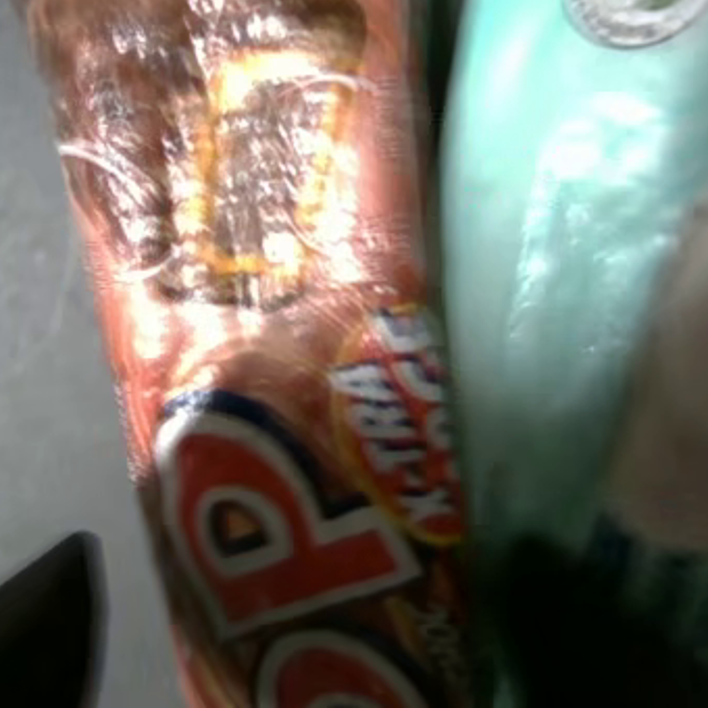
- To get the label @ 380,407 over to the red snack packet @ 225,63, would it have to go right or left in the image? Answer in JSON.
- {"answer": "left"}
- with the red snack packet @ 225,63 as reference, is the label @ 380,407 up or down in the image
Answer in JSON.
- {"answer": "down"}
